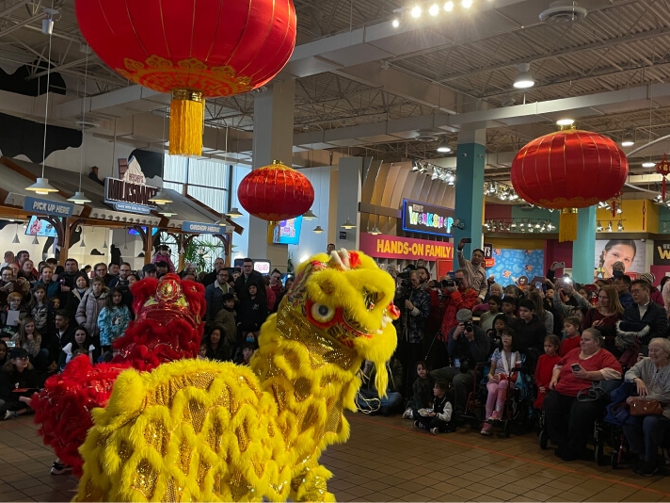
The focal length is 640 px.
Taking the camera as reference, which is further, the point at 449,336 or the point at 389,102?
the point at 389,102

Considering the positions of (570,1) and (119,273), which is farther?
(119,273)

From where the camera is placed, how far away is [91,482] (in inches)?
95.4

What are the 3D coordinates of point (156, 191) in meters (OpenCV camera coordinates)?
(-4.26, -1.43, 15.56)

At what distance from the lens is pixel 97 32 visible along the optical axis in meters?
2.87

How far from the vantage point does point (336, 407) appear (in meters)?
2.86

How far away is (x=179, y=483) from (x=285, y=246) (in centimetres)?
967

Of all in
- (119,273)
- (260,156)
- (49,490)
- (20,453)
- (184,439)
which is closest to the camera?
(184,439)

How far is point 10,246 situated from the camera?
14.6 m

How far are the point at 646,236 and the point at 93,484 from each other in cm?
2297

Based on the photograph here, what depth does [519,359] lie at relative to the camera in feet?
19.3

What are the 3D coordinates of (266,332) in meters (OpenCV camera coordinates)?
(-0.30, 0.35, 2.82)

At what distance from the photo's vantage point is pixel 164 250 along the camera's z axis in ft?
37.5

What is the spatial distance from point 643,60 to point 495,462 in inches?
330

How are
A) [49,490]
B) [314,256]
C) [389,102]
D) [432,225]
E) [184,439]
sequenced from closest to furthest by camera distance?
[184,439] → [314,256] → [49,490] → [389,102] → [432,225]

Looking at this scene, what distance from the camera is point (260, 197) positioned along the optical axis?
24.8ft

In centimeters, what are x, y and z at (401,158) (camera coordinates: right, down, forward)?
(201, -281, 1930)

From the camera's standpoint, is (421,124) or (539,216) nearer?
(421,124)

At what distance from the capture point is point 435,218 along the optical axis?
21052 millimetres

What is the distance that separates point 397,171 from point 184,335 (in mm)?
15479

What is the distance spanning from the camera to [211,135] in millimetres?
16167

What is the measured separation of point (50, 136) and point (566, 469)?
13.8m

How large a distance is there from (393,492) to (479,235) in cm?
936
